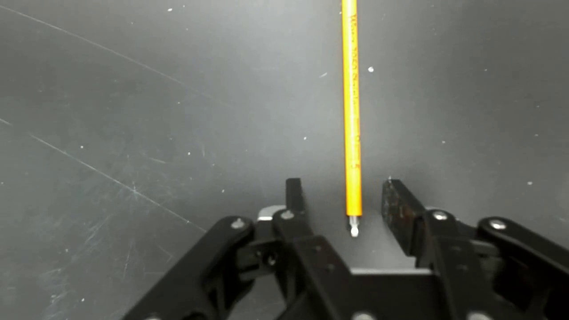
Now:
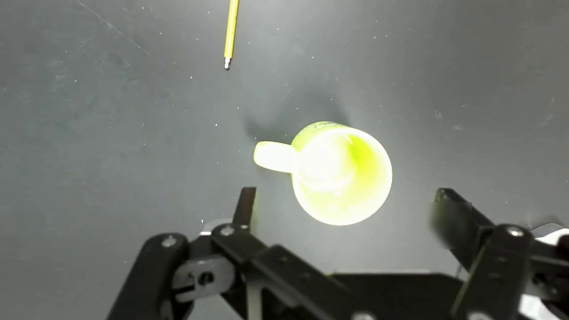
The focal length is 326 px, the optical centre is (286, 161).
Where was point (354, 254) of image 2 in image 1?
out of view
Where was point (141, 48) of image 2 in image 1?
[191, 223]
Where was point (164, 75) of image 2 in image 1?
hidden
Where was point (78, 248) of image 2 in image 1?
out of view
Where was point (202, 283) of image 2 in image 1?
on the gripper
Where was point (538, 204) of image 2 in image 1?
out of view
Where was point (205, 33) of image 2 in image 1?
[304, 176]
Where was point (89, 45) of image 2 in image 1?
[103, 233]
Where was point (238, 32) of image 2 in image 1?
[366, 162]
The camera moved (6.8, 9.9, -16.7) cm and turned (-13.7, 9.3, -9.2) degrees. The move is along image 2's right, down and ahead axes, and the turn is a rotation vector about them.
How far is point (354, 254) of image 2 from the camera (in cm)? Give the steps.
Match in image 1: out of view, so can't triangulate
Depth ~ 40.2 cm
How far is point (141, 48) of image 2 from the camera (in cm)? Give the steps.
Match in image 1: (191, 223)
Lens distortion: small
Without the rotation = (191, 223) rotated by (13.7, -9.3, 9.2) degrees = (129, 125)
Shift in y = 125 - 48 = 77 px
Pixels from centre = 125 - 161 = -36 px
Depth = (focal length * move down - pixels from centre * move ahead) / shift = (326 * 9.9 - (-36) * (-16.7)) / 77 = (3227.4 - 601.2) / 77 = 2626.2 / 77 = 34.1 cm
